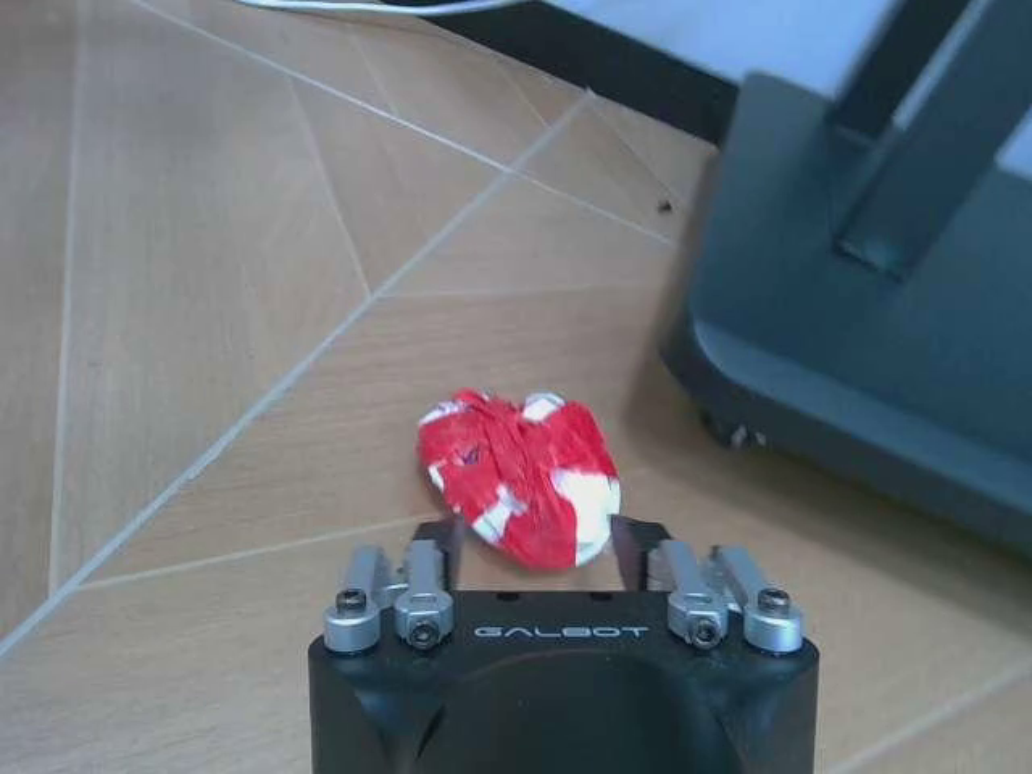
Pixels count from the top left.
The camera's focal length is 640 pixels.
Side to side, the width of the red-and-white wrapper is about 76 mm.
